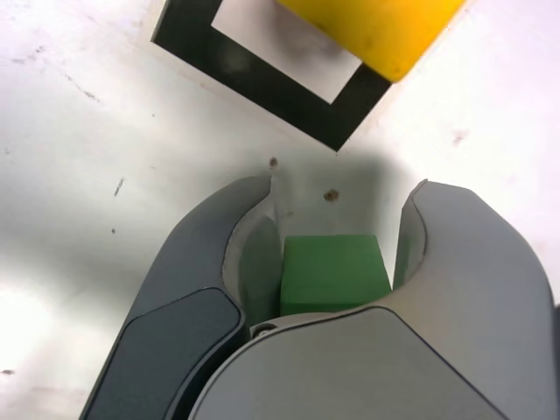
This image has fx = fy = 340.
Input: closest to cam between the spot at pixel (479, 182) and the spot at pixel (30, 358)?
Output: spot at pixel (479, 182)
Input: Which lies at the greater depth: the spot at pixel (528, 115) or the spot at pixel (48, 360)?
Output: spot at pixel (48, 360)
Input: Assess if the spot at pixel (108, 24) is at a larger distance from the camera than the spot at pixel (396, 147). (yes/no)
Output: no
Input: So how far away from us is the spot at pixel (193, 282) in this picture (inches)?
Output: 3.1
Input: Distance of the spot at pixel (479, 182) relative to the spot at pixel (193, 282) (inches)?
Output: 6.8
